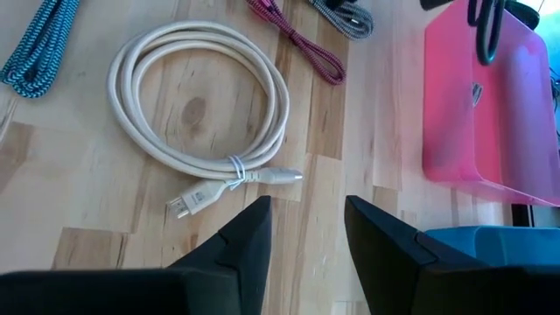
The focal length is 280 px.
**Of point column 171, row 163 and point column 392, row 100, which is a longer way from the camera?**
point column 392, row 100

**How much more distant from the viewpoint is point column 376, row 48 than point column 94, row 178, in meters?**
0.157

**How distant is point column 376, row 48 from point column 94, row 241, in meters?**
0.354

